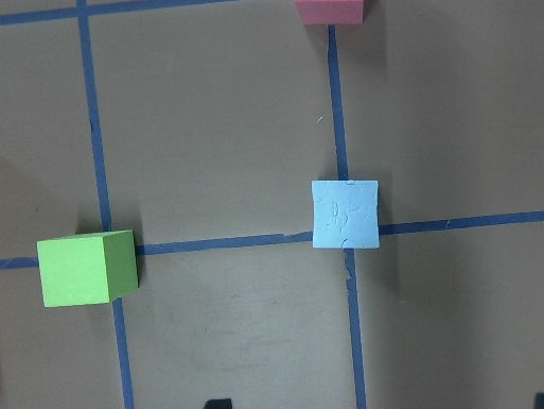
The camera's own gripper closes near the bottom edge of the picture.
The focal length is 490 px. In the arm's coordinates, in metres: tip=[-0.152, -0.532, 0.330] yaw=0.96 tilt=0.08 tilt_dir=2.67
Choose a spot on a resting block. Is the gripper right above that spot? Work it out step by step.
Resting block: at (86, 268)
Spot straight below the gripper: (361, 276)
Offset right in the picture ≈ -0.246 m
Offset up in the picture ≈ 0.020 m
Picture right, in the arm's axes = (cos(yaw), sin(yaw)) = (cos(0.96), sin(0.96)) = (0.574, 0.819)
Picture up, in the arm's axes = (-sin(yaw), cos(yaw)) = (-0.819, 0.574)
Move = offset right × picture right + offset up × picture up = -0.246 × (0.574, 0.819) + 0.020 × (-0.819, 0.574) = (-0.158, -0.190) m
Target = tip + move = (-0.152, -0.532) + (-0.158, -0.190) = (-0.310, -0.722) m
Length of the move = √((-0.158)² + (-0.190)²) = 0.247 m
Lined up (within 0.02 m)? 0.247 ≥ 0.02, so no
